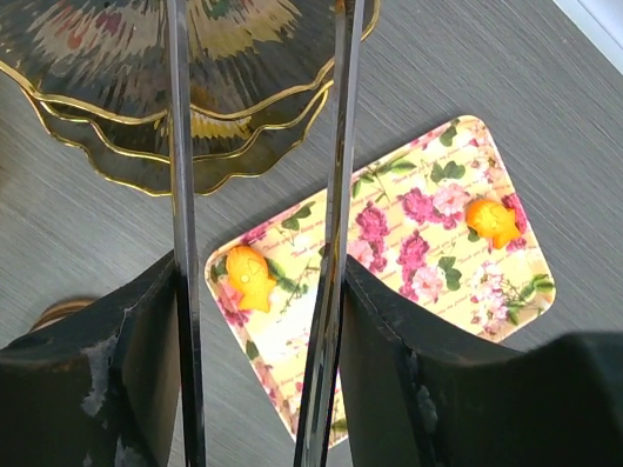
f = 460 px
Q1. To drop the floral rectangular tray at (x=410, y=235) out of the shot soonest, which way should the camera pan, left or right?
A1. Left

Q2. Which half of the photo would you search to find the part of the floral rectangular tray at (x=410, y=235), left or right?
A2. Right

